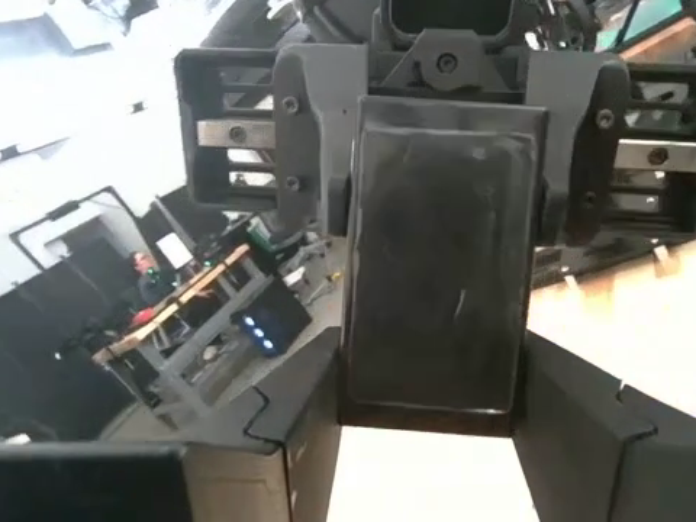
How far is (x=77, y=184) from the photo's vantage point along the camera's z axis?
3.91 meters

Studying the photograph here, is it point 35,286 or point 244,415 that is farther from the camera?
point 35,286

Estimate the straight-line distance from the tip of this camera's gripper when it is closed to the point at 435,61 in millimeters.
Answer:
73

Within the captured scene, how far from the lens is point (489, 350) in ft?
0.29

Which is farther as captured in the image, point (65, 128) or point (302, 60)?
point (65, 128)

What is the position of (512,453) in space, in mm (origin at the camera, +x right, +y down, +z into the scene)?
(147, 172, 407)

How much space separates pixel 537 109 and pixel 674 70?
0.218ft

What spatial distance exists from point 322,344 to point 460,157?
45mm

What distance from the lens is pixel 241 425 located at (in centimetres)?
6.2

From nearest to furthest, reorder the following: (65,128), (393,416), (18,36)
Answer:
(393,416) < (18,36) < (65,128)

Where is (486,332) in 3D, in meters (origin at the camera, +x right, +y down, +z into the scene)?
(0.027, 0.014, 0.088)

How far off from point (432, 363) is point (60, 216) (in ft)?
14.11

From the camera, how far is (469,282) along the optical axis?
0.09 meters

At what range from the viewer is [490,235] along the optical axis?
88 millimetres

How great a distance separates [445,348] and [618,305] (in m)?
0.47

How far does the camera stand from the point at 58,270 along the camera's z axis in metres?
3.66

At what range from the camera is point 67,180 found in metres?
3.88

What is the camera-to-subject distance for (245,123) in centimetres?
14.2

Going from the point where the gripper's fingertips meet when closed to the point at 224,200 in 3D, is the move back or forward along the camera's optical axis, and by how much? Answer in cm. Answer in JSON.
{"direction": "forward", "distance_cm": 3.8}

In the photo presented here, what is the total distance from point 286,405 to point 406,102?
0.198 ft

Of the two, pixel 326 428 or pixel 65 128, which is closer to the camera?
pixel 326 428

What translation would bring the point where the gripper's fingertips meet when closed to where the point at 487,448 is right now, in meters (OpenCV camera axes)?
(0.114, 0.157, 0.322)

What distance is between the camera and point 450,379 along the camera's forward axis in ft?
0.29

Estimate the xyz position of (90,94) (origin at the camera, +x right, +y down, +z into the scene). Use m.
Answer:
(-2.070, -1.342, 3.944)

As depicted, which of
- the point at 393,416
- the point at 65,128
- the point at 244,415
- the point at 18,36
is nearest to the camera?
the point at 244,415

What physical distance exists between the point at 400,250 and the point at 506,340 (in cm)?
2.7

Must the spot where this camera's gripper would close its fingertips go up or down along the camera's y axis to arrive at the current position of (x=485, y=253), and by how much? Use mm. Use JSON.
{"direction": "up", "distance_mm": 22}
